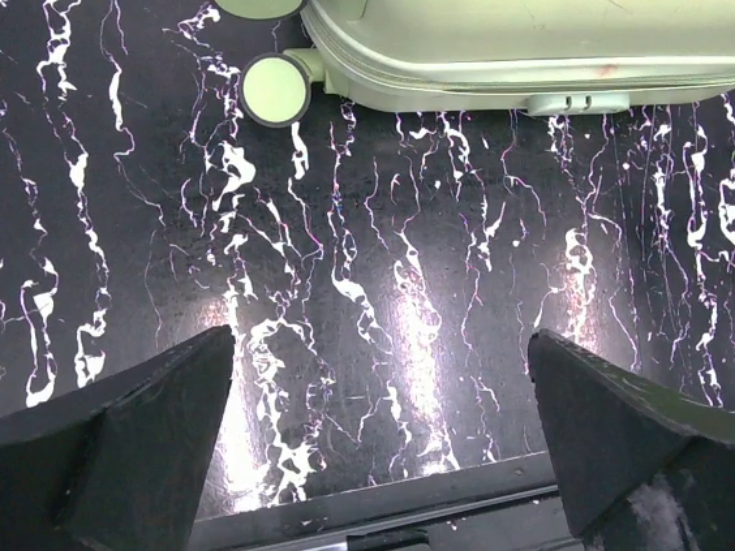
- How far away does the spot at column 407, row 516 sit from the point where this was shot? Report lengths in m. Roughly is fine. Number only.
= 0.45
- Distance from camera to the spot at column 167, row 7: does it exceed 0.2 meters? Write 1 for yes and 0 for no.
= 1
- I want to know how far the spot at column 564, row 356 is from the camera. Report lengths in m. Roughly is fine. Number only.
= 0.12
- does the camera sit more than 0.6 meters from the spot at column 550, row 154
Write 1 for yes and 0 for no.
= 0
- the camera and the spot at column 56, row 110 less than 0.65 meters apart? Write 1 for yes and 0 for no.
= 1
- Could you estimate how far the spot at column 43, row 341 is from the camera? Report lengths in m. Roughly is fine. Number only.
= 0.41
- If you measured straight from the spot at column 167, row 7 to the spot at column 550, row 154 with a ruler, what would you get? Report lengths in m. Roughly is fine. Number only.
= 0.36
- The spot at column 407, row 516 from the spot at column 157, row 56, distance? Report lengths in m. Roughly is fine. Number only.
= 0.45
